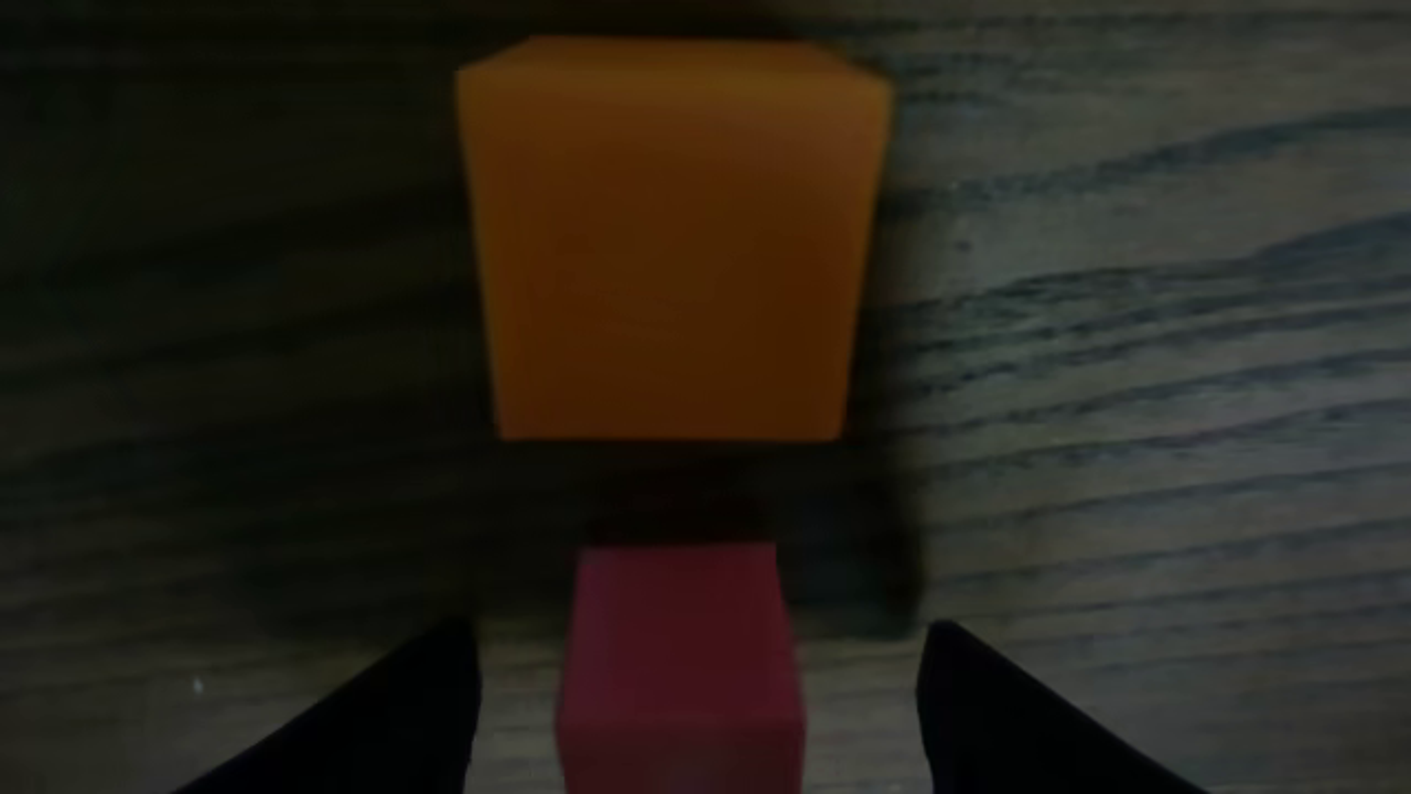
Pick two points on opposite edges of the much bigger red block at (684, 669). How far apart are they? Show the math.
Actual size ≈ 2.4 cm
Endpoints: (565, 669), (794, 669)
Size in the image = 794 - 565 = 229 px
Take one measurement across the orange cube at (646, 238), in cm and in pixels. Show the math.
Actual size ≈ 2.5 cm
Endpoints: (478, 237), (868, 240)
Size in the image = sqrt((868 - 478)^2 + (240 - 237)^2) = 390 px
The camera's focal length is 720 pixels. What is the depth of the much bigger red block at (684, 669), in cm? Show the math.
Distance from the camera = focal length * actual size / size in the image = 720 * 2.4 / 229 = 7.5 cm
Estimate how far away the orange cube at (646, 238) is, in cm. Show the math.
Distance from the camera = focal length * actual size / size in the image = 720 * 2.5 / 390 = 4.6 cm
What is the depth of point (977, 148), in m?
0.069
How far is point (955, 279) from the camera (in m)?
0.076
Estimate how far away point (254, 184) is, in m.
0.069
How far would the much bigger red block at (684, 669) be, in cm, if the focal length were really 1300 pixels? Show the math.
Distance from the camera = focal length * actual size / size in the image = 1300 * 2.4 / 229 = 13.6 cm
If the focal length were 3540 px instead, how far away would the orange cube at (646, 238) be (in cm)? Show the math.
Distance from the camera = focal length * actual size / size in the image = 3540 * 2.5 / 390 = 22.7 cm
